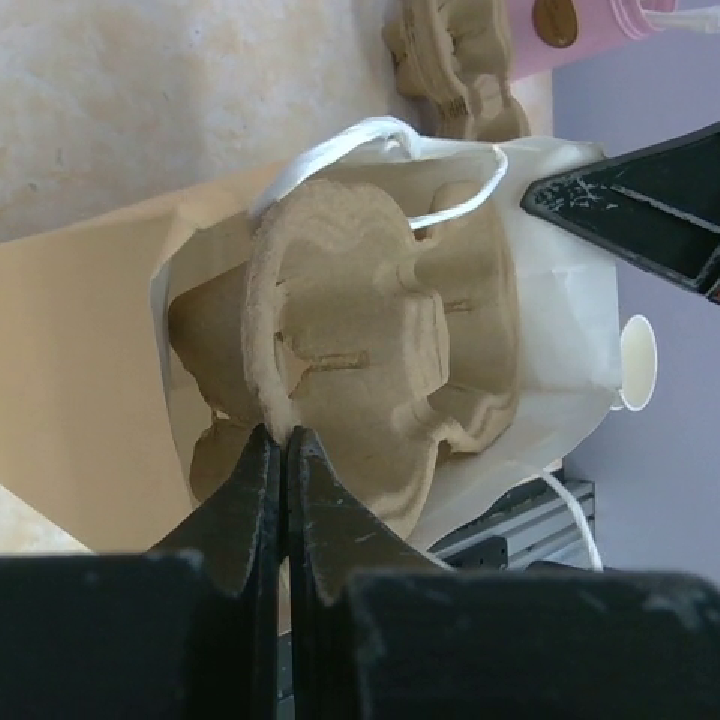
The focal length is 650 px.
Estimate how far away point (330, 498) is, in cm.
9.9
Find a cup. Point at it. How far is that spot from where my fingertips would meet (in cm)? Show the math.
Where the fingertips would meet: pixel (286, 444), depth ≈ 14.9 cm
Cup: pixel (639, 360), depth ≈ 60.2 cm
Ahead = object depth − fingertip depth = 60.2 − 14.9 = 45.3 cm
Right of the fingertips ≈ 33.0 cm
Down from the fingertips ≈ -1.9 cm
Total distance = √(ahead² + right² + down²) = √(45.3² + 33.0² + (-1.9)²) = 56.1 cm
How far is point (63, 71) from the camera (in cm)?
39.4
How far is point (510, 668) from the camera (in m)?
0.03
